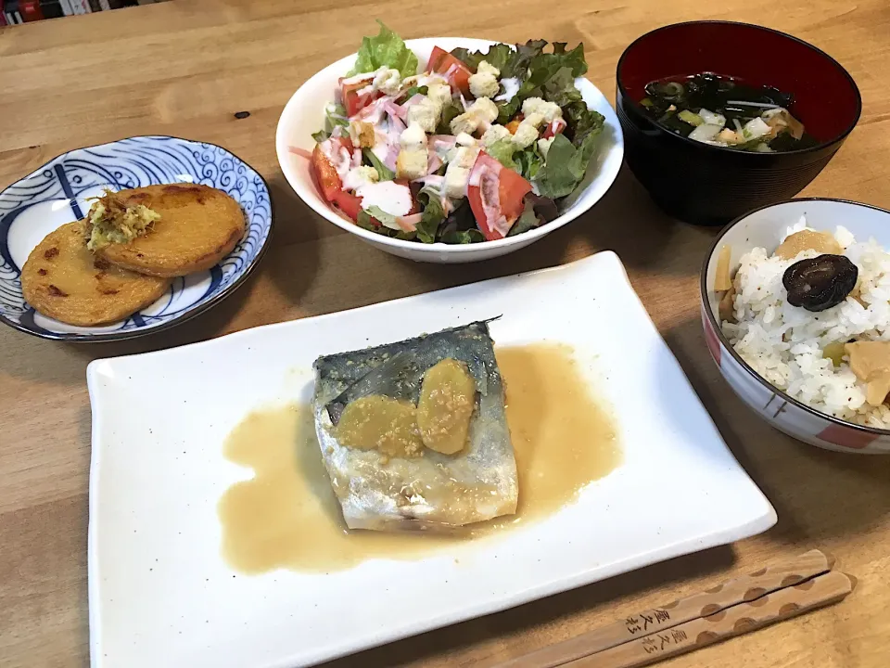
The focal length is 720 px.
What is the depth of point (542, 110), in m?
0.380
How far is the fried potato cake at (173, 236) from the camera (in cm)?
36.7
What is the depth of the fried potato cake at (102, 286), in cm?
35.2
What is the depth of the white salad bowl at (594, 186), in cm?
36.3
